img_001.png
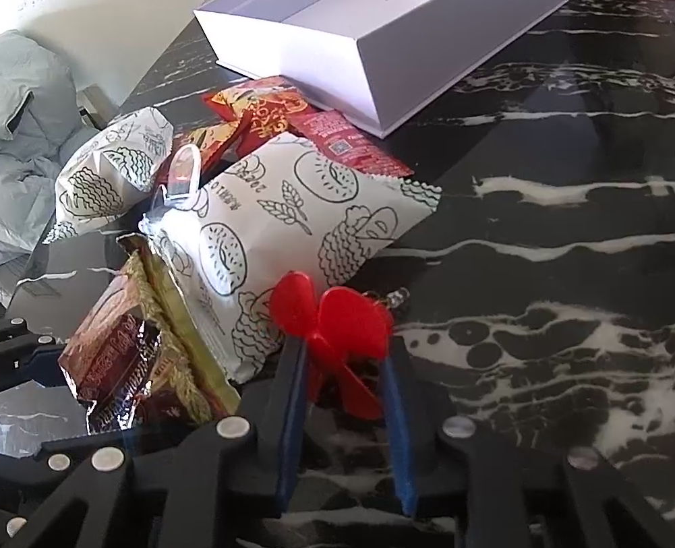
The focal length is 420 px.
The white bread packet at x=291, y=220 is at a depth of fourteen centimetres.
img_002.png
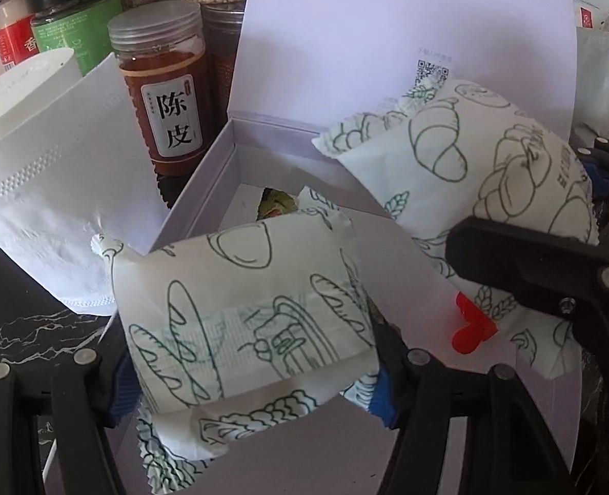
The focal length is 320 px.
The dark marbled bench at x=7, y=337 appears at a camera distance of thirteen centimetres.
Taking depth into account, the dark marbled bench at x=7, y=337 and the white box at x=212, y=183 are eighteen centimetres apart.
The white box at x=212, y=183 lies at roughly sixteen centimetres from the camera.
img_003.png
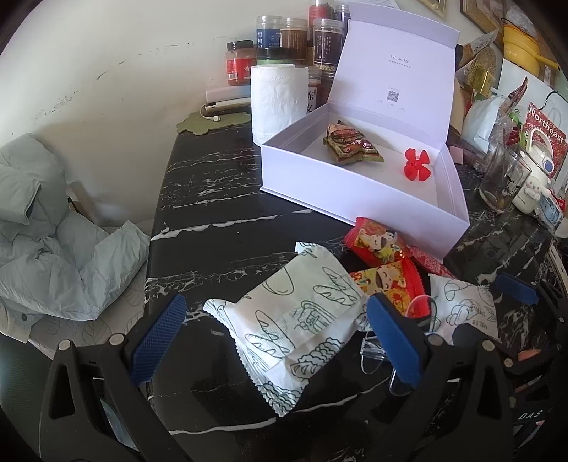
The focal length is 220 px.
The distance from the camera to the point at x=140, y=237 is fifty-one centimetres.
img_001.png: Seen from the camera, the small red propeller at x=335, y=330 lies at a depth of twelve centimetres.
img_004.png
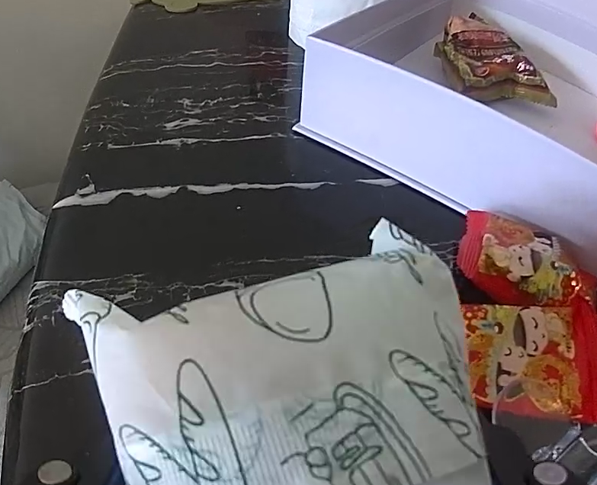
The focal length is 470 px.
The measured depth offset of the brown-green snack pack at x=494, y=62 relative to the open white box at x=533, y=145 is nine centimetres.
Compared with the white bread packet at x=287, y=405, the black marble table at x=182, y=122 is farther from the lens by nineteen centimetres.
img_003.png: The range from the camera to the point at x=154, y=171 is fifty-five centimetres.
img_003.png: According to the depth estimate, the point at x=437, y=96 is twenty-five centimetres from the camera.
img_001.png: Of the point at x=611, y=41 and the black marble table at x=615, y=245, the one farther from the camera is the point at x=611, y=41.
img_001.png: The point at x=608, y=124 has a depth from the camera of seventeen centimetres.
